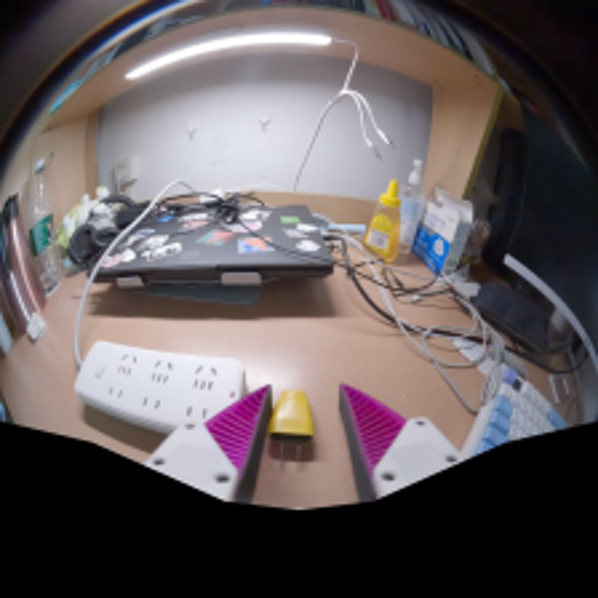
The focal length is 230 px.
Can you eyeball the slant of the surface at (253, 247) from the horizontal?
2 degrees
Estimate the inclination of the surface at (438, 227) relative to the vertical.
1 degree
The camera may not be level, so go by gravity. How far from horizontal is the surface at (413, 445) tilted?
38 degrees
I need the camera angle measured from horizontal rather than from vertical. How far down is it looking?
38 degrees
